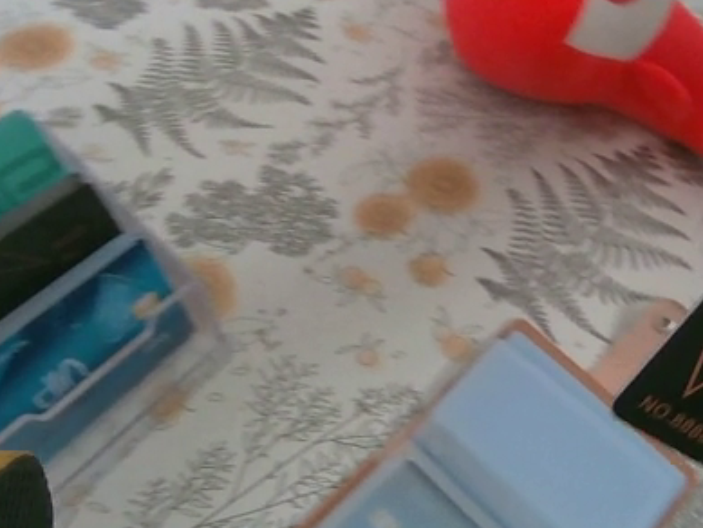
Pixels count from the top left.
Roughly how much farther back than the spot at pixel (293, 389) is the spot at pixel (684, 87)?
a: 4.5 in
b: 2.3 in
b

Need the camera-distance difference: the spot at pixel (328, 102) minus the spot at pixel (98, 284).
a: 2.8 in
b: 5.3 in
b

Tell me if the spot at pixel (181, 109) is nearer to the camera than 10 in.
a: Yes
b: No
b

I need to know if the spot at pixel (56, 480) is closer than 5 in to the camera.
a: Yes
b: No
b

Say how far the spot at pixel (293, 389) is from the spot at pixel (418, 485).
a: 2.7 in
b: 1.3 in
a

